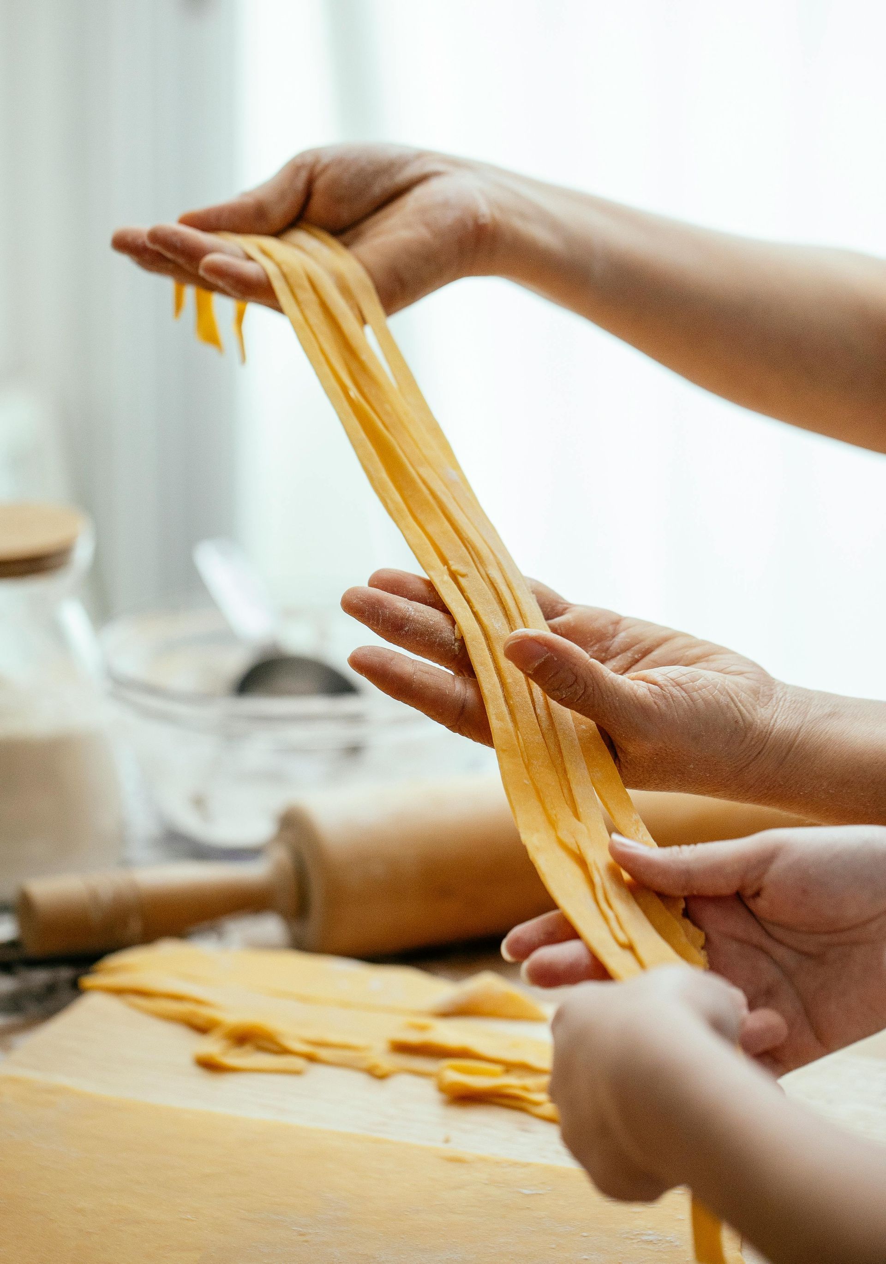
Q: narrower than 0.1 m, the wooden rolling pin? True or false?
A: true
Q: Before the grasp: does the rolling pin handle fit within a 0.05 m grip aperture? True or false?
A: true
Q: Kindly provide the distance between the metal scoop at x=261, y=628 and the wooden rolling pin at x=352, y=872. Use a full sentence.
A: The wooden rolling pin at x=352, y=872 lies at a distance from the metal scoop at x=261, y=628 of about 0.232 m.
